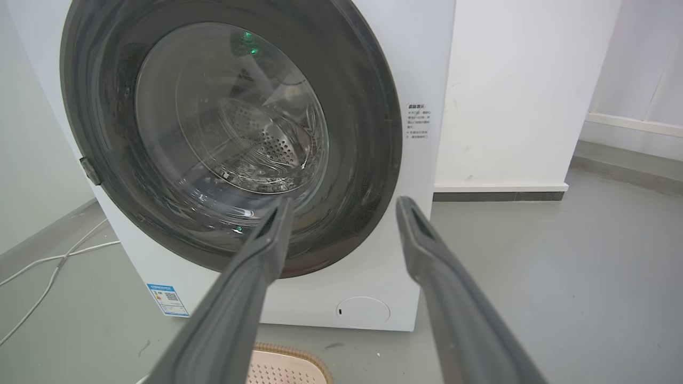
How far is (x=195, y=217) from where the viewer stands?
0.478 meters

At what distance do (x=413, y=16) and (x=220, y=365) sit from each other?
35.7 cm

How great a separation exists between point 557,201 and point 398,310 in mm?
874

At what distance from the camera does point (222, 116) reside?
441 mm

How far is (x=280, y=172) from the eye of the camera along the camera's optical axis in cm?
47.3

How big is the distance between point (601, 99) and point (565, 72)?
0.473 metres

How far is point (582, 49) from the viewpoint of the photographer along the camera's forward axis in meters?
0.746

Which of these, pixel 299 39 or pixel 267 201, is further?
pixel 267 201

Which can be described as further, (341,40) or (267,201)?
(267,201)

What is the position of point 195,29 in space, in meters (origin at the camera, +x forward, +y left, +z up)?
(0.338, 0.189, 0.209)

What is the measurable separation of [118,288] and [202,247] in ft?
1.883

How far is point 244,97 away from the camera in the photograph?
41.7cm

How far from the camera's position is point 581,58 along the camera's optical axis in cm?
75.8

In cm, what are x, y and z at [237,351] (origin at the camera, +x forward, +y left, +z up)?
(7.3, 2.9, -4.6)

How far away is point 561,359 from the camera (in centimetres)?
50.8

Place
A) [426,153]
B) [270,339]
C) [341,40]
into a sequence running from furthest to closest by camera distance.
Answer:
[270,339], [426,153], [341,40]

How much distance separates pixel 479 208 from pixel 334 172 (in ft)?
2.749

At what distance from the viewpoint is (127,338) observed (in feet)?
2.088

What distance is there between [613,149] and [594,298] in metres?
0.910

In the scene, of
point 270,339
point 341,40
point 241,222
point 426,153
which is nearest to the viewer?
point 341,40

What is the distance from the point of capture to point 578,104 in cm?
82.4

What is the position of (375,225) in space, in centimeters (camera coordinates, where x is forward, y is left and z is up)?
(38.1, -5.3, -5.3)

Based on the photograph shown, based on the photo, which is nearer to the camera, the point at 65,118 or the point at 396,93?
the point at 396,93
